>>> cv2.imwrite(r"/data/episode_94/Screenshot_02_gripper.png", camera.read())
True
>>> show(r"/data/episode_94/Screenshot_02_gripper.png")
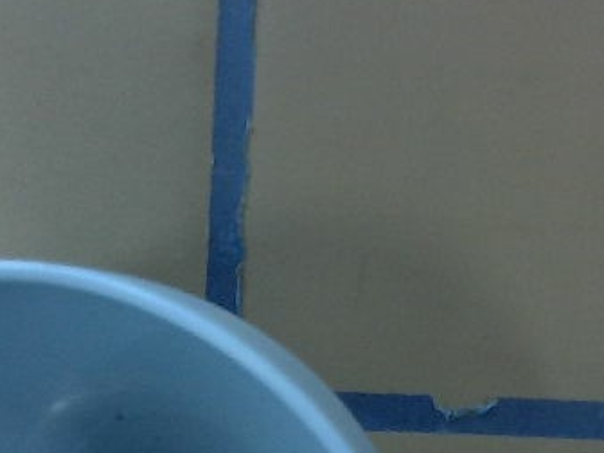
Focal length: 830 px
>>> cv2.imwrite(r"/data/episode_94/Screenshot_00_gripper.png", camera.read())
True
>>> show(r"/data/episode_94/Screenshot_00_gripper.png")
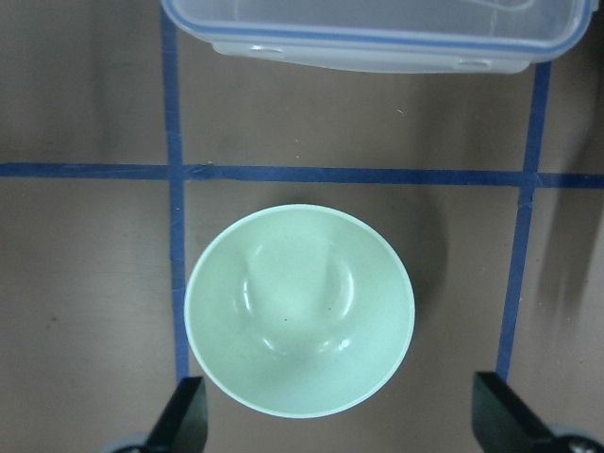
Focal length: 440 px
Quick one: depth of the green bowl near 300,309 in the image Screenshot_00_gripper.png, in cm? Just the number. 31.0
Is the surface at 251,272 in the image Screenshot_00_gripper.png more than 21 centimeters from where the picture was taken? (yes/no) Yes
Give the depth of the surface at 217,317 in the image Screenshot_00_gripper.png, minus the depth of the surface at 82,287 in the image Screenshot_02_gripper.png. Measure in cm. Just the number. 11.1
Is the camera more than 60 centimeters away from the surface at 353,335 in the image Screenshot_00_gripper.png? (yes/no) No
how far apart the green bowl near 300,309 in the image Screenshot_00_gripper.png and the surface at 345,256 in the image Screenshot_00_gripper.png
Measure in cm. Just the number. 5.2
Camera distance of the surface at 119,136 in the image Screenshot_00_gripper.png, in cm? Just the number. 28.9
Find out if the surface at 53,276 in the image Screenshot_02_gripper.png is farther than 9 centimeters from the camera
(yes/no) Yes
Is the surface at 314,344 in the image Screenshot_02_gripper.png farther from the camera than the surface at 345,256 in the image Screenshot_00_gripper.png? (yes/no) No
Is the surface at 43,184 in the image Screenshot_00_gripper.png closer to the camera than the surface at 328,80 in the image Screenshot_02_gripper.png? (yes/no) No
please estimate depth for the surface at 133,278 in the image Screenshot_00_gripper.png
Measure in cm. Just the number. 31.1
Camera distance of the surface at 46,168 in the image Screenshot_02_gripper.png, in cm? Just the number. 22.0
